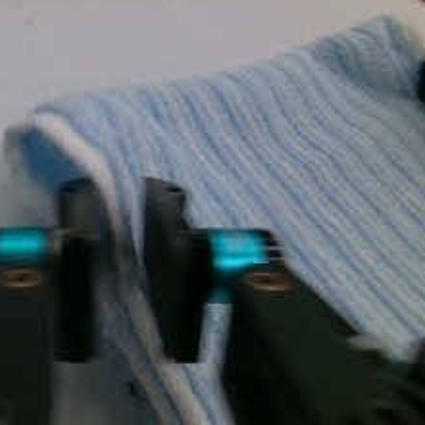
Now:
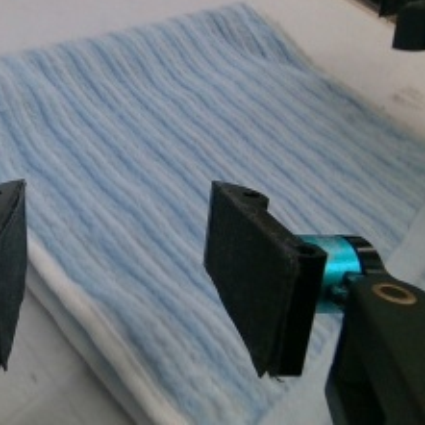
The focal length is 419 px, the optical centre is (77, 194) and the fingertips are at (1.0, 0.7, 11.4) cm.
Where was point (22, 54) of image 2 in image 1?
[134, 94]
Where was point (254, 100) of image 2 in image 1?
[397, 166]
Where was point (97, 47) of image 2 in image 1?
[215, 90]
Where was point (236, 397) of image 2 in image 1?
out of view
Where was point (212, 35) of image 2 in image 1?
[337, 74]
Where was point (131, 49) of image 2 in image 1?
[253, 94]
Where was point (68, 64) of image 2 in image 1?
[184, 111]
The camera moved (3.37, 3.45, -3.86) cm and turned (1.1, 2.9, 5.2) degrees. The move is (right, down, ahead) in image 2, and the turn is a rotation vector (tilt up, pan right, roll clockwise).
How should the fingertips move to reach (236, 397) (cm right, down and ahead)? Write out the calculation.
In image 1: out of view, so can't triangulate
Depth by eye ≈ 13.7 cm
Right of the camera = (x - centre x) · depth / focal length = (236 - 77) · 13.7 / 419 = 5.2 cm
Down from the camera = (y - centre y) · depth / focal length = (397 - 194) · 13.7 / 419 = 6.6 cm
Offset = (right, down, depth) - fingertips = (5.2, 6.6, 13.7) - (1.0, 0.7, 11.4) = (4.2, 5.9, 2.3) cm
Between the fingers? no
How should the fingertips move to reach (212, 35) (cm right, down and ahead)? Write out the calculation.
In image 1: (337, 74)
Lens distortion: small
Corrected for the turn = (337, 74) rotated by (-1.1, -2.9, -5.2) degrees = (296, 65)
Shift in x = 296 - 212 = 84 px
Pixels from centre = 296 - 77 = 219 px
Depth = (focal length · move right - pixels from centre · move ahead) / shift = (419 · 3.37 - 219 · (-3.86)) / 84 = (1412.03 - (-845.34)) / 84 = 2257.37 / 84 = 26.9 cm
Right of the camera = (x - centre x) · depth / focal length = (212 - 77) · 26.9 / 419 = 8.7 cm
Down from the camera = (y - centre y) · depth / focal length = (35 - 194) · 26.9 / 419 = -10.2 cm
Offset = (right, down, depth) - fingertips = (8.7, -10.2, 26.9) - (1.0, 0.7, 11.4) = (7.7, -10.9, 15.5) cm
Between the fingers? no
